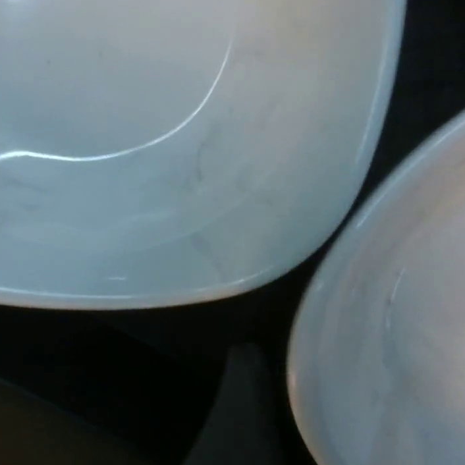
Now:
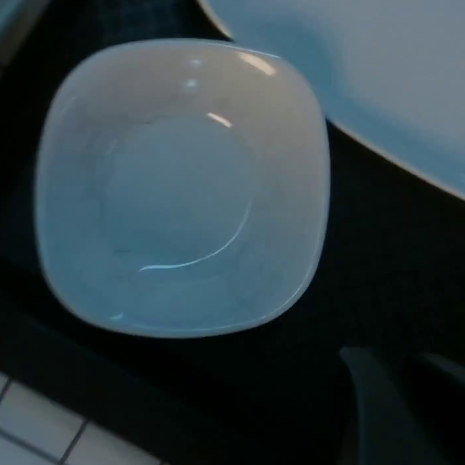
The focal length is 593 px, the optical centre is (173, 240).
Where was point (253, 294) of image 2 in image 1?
[227, 230]
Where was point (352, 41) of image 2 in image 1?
out of view
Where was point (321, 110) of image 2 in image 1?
out of view
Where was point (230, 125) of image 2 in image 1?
out of view
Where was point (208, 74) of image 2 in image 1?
out of view
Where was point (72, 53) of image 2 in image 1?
out of view
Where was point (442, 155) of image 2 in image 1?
out of view
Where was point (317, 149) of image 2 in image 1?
out of view
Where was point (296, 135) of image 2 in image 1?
out of view
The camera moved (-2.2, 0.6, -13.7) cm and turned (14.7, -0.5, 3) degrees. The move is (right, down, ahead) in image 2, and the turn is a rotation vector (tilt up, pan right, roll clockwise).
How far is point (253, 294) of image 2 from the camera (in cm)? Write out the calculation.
In image 1: (227, 230)
Lens distortion: small
Without the rotation = (227, 230) rotated by (-14.7, 0.5, -3) degrees = (237, 382)
Parallax in y = 382 - 294 = 88 px
Pixels from centre = 382 - 240 = 142 px
Depth = (focal length · move down - pixels from centre · move ahead) / parallax = (593 · 0.6 - 142 · (-13.7)) / 88 = (355.8 - (-1945.4)) / 88 = 2301.2 / 88 = 26.1 cm
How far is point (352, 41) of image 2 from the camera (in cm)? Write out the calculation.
In image 1: out of view, so can't triangulate
Depth by eye ≈ 28.6 cm
